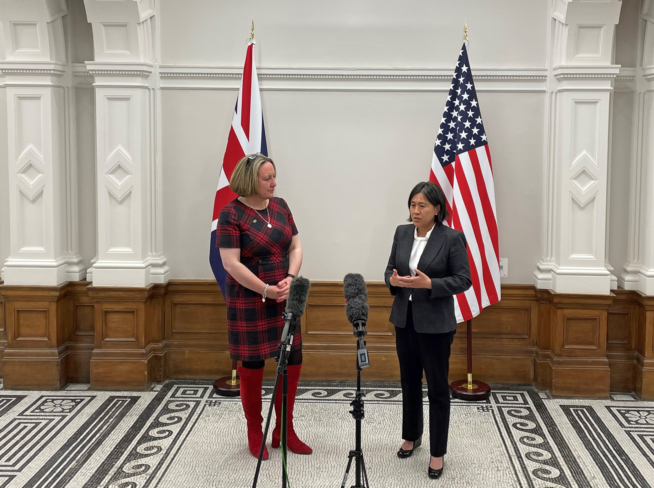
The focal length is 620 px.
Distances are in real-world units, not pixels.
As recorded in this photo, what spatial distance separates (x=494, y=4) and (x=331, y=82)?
139 cm

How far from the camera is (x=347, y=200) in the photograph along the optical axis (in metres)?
4.96

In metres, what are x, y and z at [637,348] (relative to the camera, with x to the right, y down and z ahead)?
(2.45, 0.82, 4.86)

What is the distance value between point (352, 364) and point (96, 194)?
8.08ft

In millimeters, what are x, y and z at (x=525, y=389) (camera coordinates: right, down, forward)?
(1565, 1149, 4875)

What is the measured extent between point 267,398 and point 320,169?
1.82m

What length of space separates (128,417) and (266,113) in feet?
8.18

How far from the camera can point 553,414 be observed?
436 centimetres

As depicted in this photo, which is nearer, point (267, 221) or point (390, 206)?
point (267, 221)

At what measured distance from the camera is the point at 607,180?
15.5 feet

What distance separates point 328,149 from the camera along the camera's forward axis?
492cm

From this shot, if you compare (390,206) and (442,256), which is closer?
(442,256)

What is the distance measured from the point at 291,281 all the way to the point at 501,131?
2.59m

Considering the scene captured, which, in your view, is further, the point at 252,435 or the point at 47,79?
the point at 47,79

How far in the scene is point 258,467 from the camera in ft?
9.47

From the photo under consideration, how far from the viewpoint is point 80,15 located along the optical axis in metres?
4.88

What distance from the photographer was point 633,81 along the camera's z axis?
4773 mm

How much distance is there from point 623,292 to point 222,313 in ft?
10.5

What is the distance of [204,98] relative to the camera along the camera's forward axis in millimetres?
4918

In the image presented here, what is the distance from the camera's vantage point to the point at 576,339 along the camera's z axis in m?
4.71

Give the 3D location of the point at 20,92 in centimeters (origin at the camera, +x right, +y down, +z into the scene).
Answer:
(-236, -116, 474)
